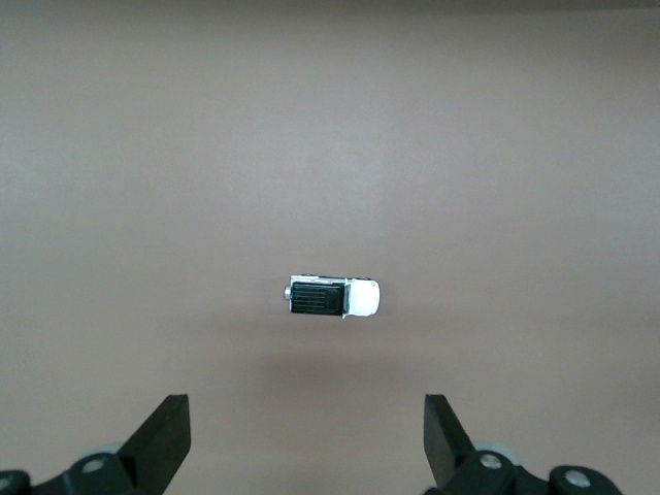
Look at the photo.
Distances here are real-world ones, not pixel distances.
<question>How distant is the spot at pixel (131, 176) from the spot at pixel (345, 366)?</question>
<answer>16.3 inches</answer>
<question>Checking: how far is the spot at pixel (345, 163) from my camera right now?</question>
<answer>22.5 inches</answer>
<question>What's the distance to the spot at pixel (603, 269) from the camera position?</question>
<answer>22.8 inches</answer>
